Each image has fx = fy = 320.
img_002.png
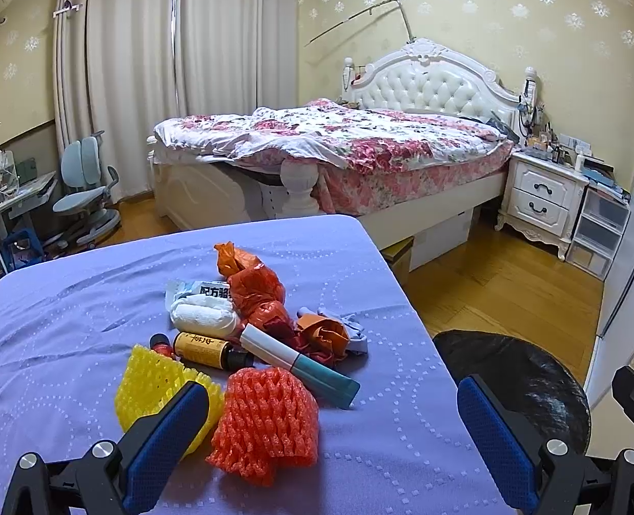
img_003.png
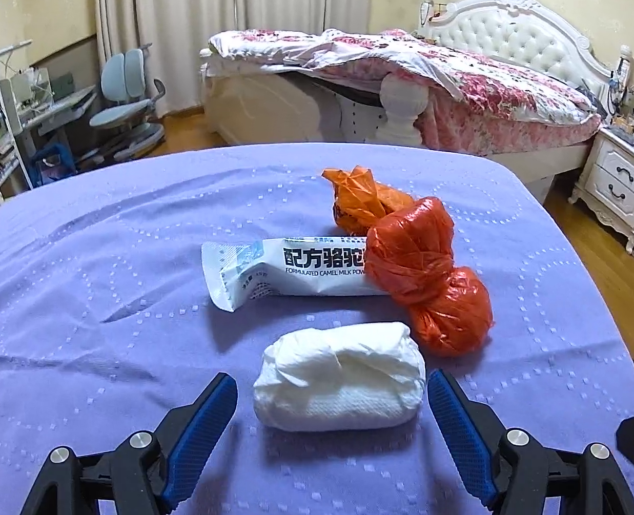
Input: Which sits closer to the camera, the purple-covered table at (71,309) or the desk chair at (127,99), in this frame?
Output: purple-covered table
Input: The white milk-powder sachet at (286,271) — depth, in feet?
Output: 0.5
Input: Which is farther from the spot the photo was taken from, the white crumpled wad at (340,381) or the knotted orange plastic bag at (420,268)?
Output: knotted orange plastic bag
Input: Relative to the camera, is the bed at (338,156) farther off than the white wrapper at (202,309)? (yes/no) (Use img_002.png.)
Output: Yes
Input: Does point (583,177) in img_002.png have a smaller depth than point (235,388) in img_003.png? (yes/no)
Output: No
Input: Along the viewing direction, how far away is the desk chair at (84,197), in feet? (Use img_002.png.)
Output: 5.9
